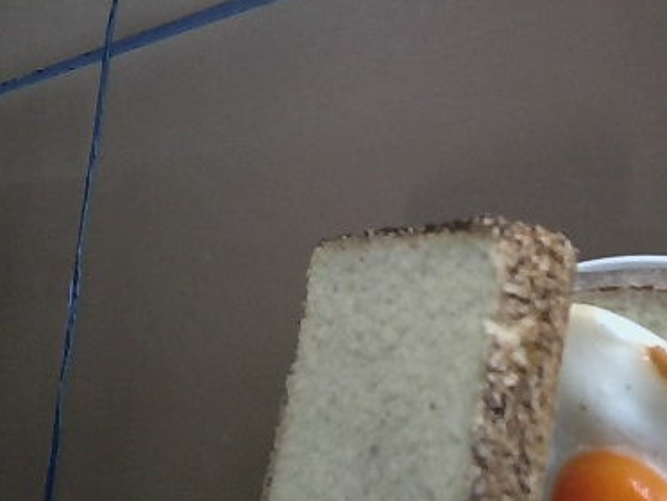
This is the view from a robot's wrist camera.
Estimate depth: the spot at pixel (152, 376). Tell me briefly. It's 459 mm away.
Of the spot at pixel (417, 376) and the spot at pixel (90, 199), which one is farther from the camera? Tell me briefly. The spot at pixel (90, 199), it's more distant.
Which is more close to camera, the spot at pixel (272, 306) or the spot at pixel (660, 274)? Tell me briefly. Closer: the spot at pixel (660, 274)
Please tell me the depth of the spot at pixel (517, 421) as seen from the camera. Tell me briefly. Roughly 145 mm.
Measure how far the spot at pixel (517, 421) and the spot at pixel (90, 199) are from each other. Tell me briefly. Estimated: 444 mm.
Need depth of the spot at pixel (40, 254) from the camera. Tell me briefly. Estimated at 582 mm.
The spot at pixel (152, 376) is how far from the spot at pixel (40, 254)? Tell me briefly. I'd say 173 mm.
